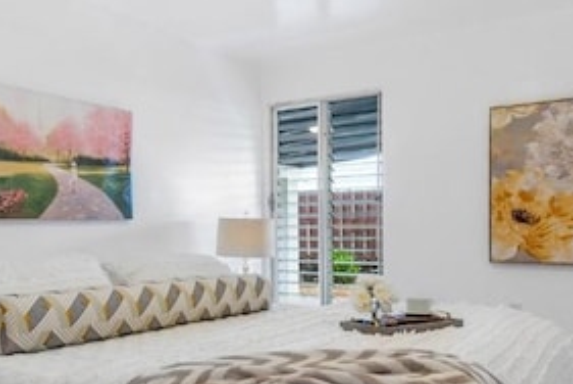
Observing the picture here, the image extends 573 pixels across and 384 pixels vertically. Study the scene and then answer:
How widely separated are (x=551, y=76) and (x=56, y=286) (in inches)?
123

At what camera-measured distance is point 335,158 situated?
15.6 feet

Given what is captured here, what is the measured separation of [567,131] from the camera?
381 centimetres

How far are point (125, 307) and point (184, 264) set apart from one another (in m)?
0.84

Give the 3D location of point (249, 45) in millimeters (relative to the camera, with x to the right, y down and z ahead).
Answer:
(-283, -1045, 4497)

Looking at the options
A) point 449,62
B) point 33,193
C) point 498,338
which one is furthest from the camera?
point 449,62

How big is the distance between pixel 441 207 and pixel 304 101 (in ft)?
4.39

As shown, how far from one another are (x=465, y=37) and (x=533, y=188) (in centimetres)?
107

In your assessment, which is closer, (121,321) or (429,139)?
(121,321)

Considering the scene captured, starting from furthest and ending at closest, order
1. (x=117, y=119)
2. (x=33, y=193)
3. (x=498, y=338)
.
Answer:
1. (x=117, y=119)
2. (x=33, y=193)
3. (x=498, y=338)

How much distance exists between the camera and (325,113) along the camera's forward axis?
476cm

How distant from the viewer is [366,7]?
3751 mm

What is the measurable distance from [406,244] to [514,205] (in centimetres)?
74

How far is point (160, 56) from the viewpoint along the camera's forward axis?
158 inches

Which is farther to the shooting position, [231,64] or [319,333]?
[231,64]

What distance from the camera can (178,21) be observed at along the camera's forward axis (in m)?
3.89

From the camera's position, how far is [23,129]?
2.99 m

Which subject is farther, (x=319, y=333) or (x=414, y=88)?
(x=414, y=88)

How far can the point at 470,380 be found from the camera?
154cm

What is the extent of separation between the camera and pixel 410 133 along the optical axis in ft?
14.3

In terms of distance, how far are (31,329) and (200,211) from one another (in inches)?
86.5

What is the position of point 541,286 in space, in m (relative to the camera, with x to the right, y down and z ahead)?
(1.53, 0.59, 3.88)

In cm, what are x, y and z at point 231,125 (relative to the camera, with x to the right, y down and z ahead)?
(-43, -49, 464)
